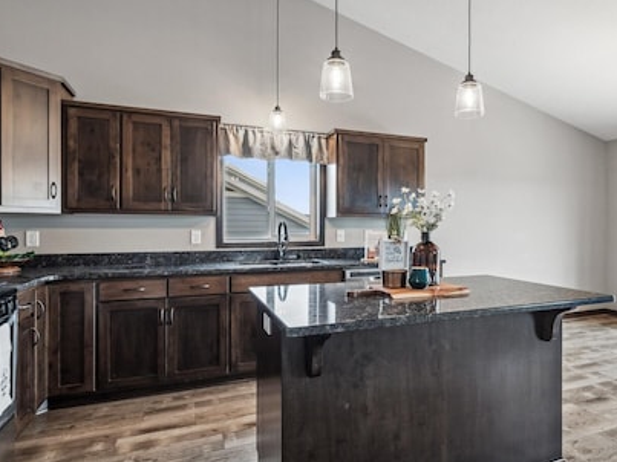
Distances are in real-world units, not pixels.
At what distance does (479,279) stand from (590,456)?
115 cm

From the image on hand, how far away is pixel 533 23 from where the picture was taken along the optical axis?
12.2 feet

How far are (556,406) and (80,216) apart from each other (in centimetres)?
380

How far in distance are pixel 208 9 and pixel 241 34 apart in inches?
13.5

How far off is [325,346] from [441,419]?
0.70 meters

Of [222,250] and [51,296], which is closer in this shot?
[51,296]

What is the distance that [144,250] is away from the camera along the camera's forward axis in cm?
413

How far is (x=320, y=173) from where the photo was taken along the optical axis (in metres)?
4.63

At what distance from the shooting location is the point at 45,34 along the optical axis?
395 centimetres

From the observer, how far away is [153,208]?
3.86 m

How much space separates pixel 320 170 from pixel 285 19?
5.11ft

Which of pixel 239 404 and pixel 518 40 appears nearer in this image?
pixel 239 404

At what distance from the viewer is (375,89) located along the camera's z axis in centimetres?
475

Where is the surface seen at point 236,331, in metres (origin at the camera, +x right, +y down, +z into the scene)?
(-0.55, 0.81, 3.72)

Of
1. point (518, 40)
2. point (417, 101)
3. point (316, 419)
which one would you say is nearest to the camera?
point (316, 419)

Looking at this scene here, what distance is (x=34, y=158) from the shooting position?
11.3 feet

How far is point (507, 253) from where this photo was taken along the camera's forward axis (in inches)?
207

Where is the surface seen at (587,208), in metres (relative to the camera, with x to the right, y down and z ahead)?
(3.92, -0.31, 5.62)

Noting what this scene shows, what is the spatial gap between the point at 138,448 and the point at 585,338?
4.41m

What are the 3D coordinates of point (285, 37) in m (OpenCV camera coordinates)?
(-0.20, -1.96, 4.49)

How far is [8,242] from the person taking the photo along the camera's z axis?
3578 mm

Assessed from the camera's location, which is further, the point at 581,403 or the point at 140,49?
the point at 140,49

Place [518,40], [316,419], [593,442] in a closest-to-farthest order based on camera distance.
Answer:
[316,419], [593,442], [518,40]
